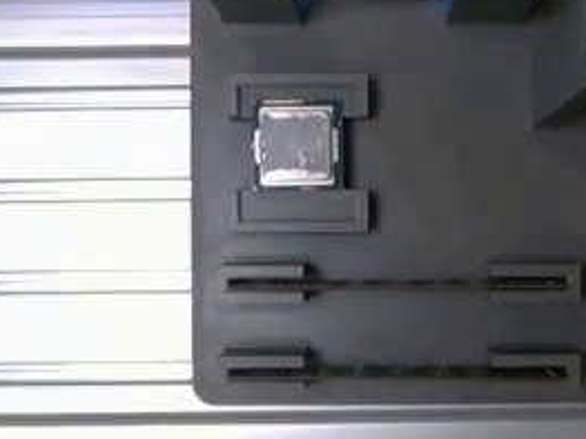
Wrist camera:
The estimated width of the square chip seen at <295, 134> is 3.4 cm.
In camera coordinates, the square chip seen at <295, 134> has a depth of 35.7 cm.
